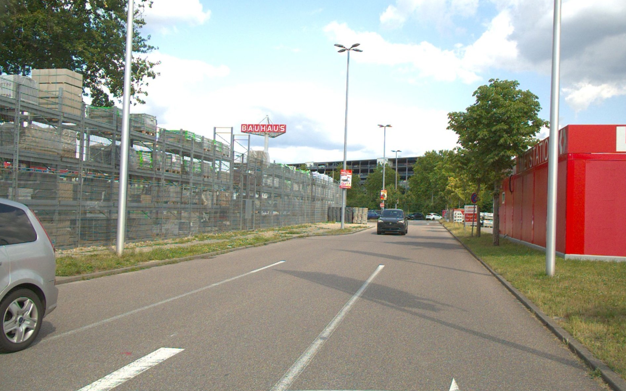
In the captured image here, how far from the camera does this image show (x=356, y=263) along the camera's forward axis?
49.7 feet

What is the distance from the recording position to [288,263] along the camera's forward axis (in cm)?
1496

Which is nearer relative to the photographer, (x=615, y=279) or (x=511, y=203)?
(x=615, y=279)

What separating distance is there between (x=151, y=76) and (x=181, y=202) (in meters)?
6.99

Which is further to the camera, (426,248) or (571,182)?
(426,248)

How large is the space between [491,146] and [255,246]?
1034cm

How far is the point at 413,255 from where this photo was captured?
59.9 feet

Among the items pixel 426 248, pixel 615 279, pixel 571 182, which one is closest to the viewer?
pixel 615 279

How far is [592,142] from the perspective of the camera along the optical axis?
14.7 metres

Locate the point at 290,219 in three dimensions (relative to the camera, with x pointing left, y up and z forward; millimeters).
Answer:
(1702, -1725, 40100)

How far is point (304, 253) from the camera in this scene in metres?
18.4

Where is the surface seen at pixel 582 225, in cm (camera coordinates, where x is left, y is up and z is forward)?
(-747, -78, 1469)

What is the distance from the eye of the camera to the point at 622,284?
33.8ft

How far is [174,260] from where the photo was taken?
14.9 m

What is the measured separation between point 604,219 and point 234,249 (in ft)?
39.4

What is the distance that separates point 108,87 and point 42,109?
820cm

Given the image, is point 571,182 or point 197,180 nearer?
point 571,182

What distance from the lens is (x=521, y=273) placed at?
12.4 metres

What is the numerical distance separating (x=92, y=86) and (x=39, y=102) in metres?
9.04

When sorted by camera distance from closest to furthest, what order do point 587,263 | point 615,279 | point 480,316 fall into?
point 480,316 < point 615,279 < point 587,263

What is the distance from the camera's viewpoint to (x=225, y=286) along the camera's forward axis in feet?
33.7

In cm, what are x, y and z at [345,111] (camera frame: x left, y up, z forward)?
(-230, 565, 3740)

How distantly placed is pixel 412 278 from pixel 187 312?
235 inches
